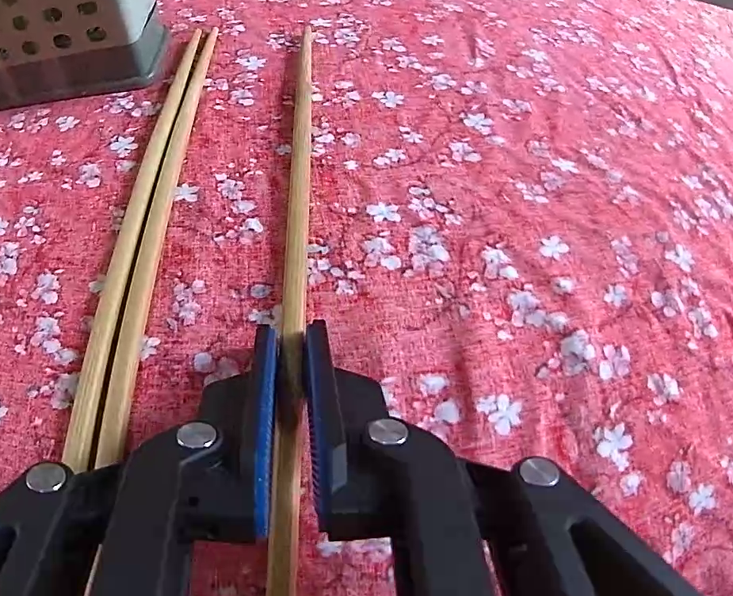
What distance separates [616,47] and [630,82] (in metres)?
0.039

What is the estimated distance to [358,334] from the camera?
13.6cm

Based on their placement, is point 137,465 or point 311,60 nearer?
point 137,465

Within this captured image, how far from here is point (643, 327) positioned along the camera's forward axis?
0.140m

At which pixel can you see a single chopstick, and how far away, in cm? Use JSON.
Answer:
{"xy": [298, 178], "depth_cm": 16.2}

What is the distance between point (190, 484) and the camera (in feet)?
0.238

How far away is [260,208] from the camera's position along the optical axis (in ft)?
0.514

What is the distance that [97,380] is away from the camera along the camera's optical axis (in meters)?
0.118

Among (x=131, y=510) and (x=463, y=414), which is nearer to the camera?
(x=131, y=510)

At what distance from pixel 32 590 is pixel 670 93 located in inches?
12.15

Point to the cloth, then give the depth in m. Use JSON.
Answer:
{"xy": [609, 191], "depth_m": 0.171}

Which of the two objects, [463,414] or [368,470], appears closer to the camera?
[368,470]

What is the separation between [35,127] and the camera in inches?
6.91

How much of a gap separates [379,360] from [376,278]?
0.026m

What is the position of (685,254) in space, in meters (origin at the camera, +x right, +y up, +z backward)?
(0.122, 0.011, -0.157)

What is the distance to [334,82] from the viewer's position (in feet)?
0.640

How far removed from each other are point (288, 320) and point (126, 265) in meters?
0.054

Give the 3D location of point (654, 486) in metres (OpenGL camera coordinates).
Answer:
(0.083, -0.056, -0.115)

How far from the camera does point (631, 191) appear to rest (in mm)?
172
